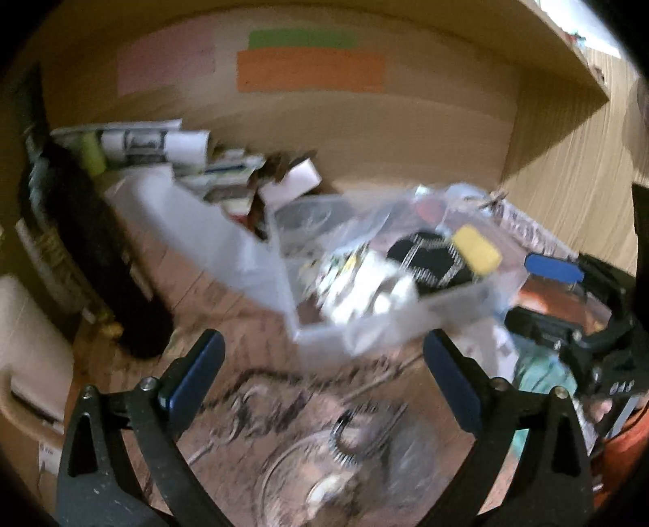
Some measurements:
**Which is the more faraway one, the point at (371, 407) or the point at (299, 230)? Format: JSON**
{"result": "point at (299, 230)"}

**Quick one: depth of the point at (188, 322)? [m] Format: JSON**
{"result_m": 0.223}

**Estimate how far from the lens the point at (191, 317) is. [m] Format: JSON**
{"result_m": 0.226}

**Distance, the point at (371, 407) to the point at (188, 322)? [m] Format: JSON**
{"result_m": 0.192}

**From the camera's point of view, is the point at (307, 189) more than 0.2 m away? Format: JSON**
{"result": true}

